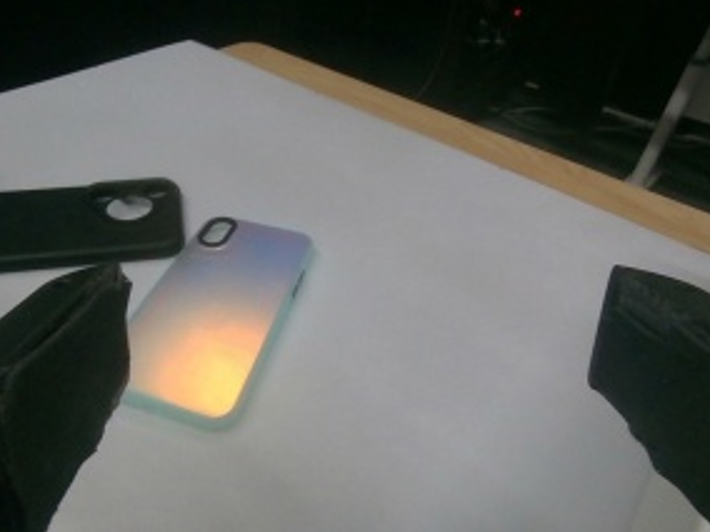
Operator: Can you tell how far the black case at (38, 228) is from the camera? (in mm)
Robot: Roughly 320mm from the viewpoint.
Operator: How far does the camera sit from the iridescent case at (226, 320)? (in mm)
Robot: Roughly 283mm.
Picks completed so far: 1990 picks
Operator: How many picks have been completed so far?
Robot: 1990 picks
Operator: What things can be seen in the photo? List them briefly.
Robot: Two phone cases, a white-topped table, gripper fingers
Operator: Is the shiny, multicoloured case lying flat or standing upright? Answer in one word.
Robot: Flat
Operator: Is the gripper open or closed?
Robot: The gripper is open.
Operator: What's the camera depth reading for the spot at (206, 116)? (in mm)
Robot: The depth is 477mm.
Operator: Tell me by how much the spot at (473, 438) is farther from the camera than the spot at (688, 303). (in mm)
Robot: About 179mm.
